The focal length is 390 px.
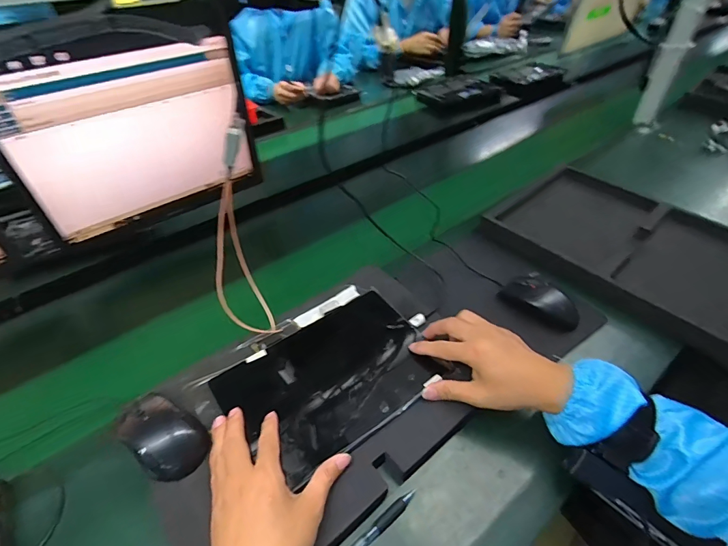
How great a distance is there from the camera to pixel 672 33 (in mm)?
842

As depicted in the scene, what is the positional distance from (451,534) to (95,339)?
2.481ft

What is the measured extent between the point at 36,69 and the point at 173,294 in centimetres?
45.9

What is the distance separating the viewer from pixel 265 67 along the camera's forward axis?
1.32 m

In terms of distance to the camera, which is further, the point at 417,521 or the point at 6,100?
the point at 6,100

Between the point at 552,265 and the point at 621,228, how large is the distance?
0.19m

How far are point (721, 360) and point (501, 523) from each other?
0.40 metres

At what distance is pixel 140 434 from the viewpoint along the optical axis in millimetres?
403

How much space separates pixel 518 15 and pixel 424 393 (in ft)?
6.21

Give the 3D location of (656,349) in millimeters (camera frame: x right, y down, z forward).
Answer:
(406, 105, 539)

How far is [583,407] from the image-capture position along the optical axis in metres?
0.39

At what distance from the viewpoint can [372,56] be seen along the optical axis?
1.46 metres

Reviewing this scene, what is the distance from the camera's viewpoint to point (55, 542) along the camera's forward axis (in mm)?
363

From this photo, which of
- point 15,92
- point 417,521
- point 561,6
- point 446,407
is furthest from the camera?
point 561,6

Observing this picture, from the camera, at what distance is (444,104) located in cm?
124.4

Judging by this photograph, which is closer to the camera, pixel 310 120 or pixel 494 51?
pixel 310 120

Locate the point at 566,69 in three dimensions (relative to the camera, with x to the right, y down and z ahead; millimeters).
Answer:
(702, -705, 1345)

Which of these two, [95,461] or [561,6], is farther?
[561,6]

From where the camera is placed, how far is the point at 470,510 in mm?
397

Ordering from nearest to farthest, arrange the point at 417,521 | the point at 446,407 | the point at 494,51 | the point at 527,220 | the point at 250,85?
the point at 417,521 → the point at 446,407 → the point at 527,220 → the point at 250,85 → the point at 494,51

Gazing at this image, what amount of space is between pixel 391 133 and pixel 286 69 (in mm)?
440

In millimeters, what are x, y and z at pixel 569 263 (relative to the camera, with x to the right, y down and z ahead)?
(330, -16, 623)

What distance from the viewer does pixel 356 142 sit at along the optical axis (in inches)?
51.95
